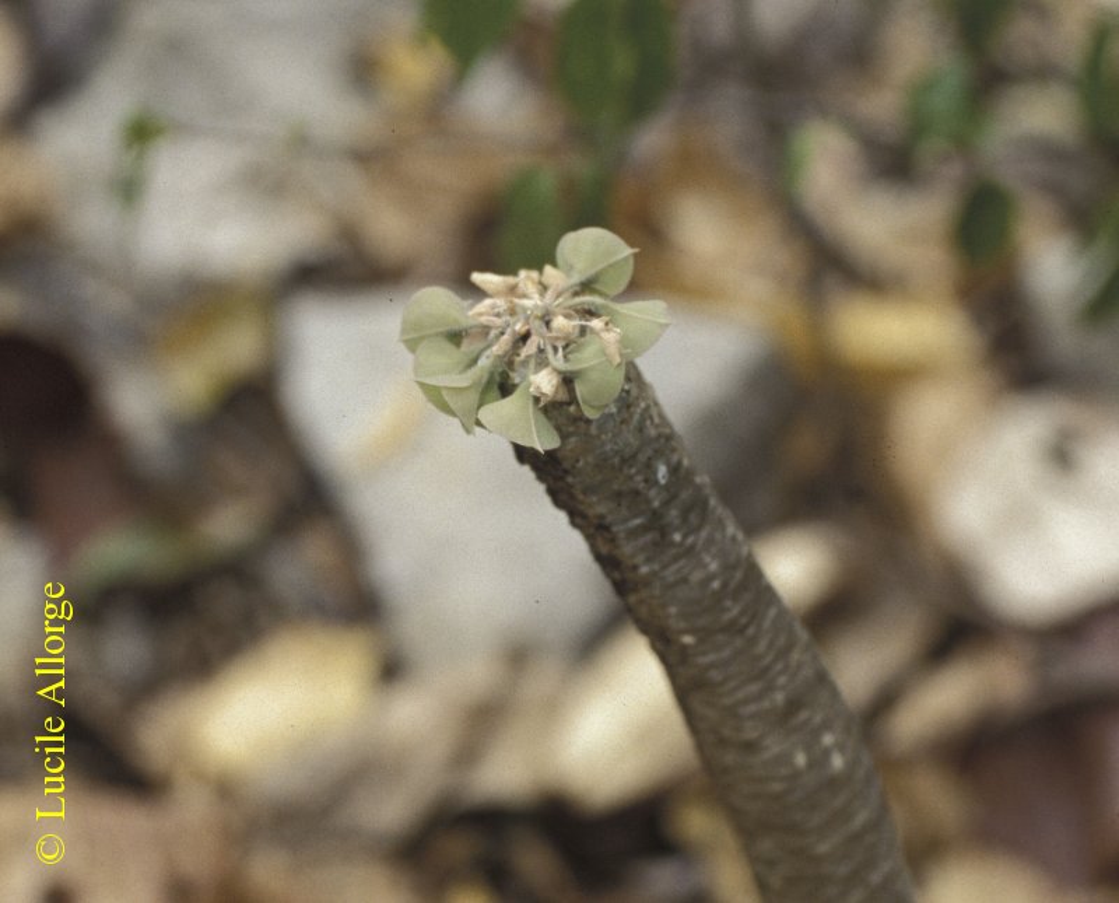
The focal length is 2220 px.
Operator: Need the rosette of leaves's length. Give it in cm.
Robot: 3.4
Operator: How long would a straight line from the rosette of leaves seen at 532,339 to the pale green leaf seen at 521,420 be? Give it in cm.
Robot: 1.2
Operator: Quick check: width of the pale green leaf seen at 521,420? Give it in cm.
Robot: 1.1
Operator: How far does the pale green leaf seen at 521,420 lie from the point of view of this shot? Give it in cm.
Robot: 28.8
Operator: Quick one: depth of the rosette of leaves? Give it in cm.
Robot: 29.3
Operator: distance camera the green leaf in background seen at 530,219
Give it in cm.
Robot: 47.8
